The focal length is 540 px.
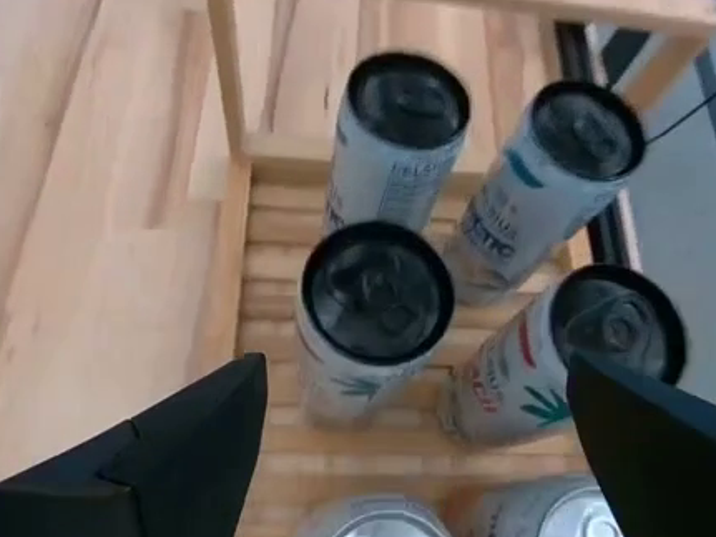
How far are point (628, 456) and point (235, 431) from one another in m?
0.06

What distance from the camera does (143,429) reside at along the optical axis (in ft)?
0.24

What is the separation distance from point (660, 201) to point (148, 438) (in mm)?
1607

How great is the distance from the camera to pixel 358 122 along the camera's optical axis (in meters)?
0.22

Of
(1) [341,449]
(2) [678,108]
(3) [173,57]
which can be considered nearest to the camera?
(1) [341,449]

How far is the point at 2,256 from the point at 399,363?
28.8 centimetres

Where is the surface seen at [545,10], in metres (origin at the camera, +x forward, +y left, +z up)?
(0.260, -0.091, 0.124)

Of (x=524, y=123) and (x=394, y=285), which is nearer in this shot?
(x=394, y=285)

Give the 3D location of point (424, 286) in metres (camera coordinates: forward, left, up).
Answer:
(0.196, -0.024, -0.007)

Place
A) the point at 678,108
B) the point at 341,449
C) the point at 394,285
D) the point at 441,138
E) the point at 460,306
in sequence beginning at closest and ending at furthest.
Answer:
the point at 394,285, the point at 441,138, the point at 341,449, the point at 460,306, the point at 678,108

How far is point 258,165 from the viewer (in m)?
0.38

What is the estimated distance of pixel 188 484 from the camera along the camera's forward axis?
7.2 cm

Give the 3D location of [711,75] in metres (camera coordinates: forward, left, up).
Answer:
(1.675, -1.115, 0.606)

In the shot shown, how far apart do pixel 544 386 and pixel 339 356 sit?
0.274 feet

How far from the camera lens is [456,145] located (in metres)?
0.23

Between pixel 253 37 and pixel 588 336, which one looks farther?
pixel 253 37

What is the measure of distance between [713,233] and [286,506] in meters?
1.50

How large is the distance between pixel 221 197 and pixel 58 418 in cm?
17.0

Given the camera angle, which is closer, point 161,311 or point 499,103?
point 161,311

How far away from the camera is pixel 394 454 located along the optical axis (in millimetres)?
321

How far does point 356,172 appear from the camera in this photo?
9.59 inches

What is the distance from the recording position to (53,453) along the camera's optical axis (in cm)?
30.0

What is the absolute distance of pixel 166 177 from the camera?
381 millimetres
